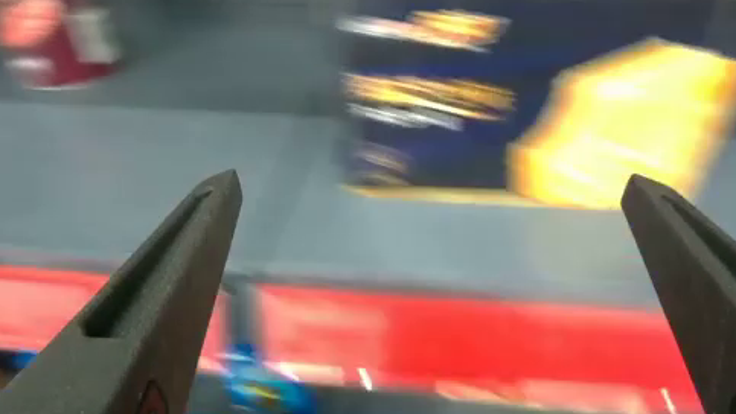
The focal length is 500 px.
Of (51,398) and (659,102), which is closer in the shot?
(51,398)

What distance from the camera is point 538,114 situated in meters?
0.214

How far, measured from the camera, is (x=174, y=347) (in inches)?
3.48

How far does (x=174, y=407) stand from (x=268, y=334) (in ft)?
0.482

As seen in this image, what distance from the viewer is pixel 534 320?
20.6 cm

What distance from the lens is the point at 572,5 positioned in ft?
0.607

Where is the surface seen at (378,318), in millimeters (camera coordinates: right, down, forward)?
(5, 49, 218)

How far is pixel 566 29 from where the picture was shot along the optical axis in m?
0.190

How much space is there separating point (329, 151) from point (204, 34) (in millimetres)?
218

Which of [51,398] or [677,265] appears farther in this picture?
[677,265]

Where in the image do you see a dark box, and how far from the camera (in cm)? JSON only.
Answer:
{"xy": [526, 82], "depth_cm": 20.6}

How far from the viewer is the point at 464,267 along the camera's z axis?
0.216 m

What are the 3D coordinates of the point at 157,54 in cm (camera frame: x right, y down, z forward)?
(-16.8, -12.3, 40.8)

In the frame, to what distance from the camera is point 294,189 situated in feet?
0.877

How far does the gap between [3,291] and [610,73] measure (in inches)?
11.37

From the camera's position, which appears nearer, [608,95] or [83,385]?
[83,385]

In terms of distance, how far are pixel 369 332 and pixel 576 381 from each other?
0.093 meters

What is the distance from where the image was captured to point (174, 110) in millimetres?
340
